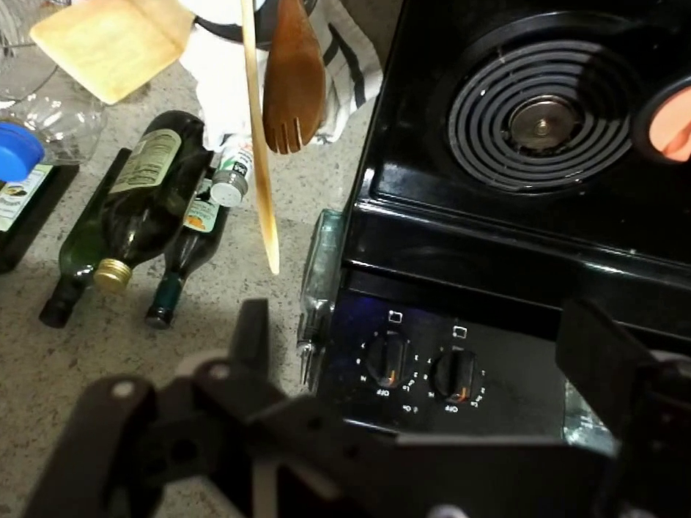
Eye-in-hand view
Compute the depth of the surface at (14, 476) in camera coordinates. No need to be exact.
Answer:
Approx. 55 centimeters
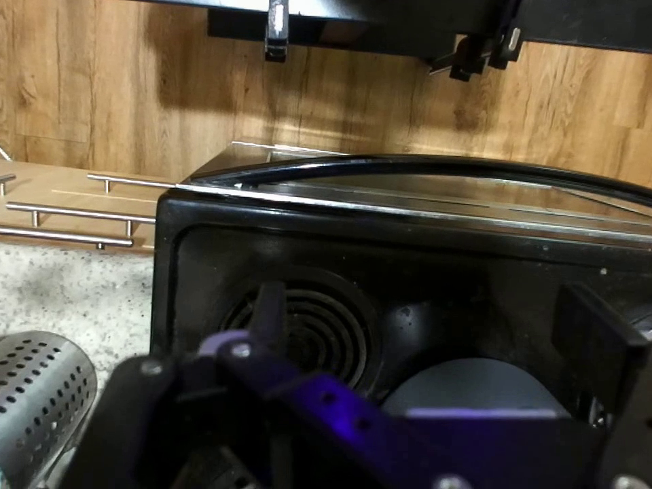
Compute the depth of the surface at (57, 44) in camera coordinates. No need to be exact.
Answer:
Approx. 130 centimeters
